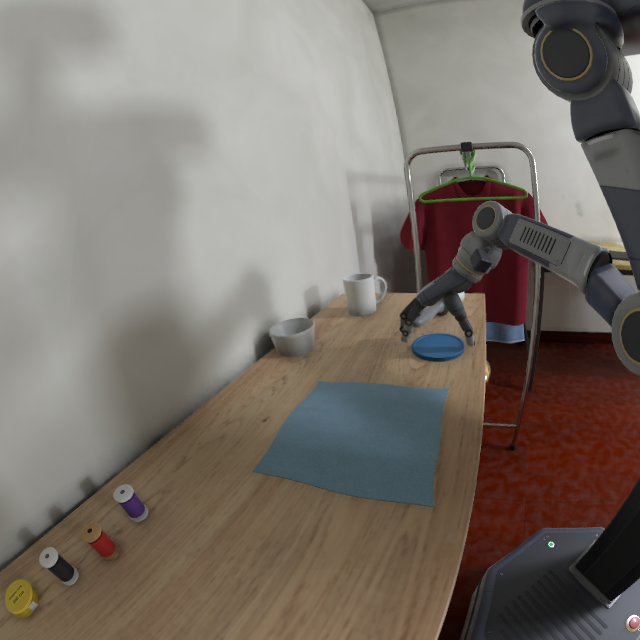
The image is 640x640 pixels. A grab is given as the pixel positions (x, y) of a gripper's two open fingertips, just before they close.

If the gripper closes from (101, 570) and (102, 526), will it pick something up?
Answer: Yes

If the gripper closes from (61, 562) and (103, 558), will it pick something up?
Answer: No

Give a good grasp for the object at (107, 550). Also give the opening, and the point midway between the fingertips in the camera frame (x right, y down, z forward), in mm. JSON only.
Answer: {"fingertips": [[91, 559], [118, 533]], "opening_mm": 49, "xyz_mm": [-240, 254, 234]}

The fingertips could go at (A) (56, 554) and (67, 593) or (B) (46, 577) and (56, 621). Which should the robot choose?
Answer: A

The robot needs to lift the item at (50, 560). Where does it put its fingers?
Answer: [[53, 585], [75, 557]]

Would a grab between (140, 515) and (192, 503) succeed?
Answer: No

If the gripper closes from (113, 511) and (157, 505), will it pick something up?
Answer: Yes

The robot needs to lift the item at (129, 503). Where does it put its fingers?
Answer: [[120, 519], [149, 497]]

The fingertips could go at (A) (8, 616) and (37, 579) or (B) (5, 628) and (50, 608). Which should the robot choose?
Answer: A

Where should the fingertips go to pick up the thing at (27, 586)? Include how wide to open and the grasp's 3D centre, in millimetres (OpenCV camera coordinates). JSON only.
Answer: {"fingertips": [[12, 621], [36, 578]], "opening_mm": 73, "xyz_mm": [-334, 316, 137]}

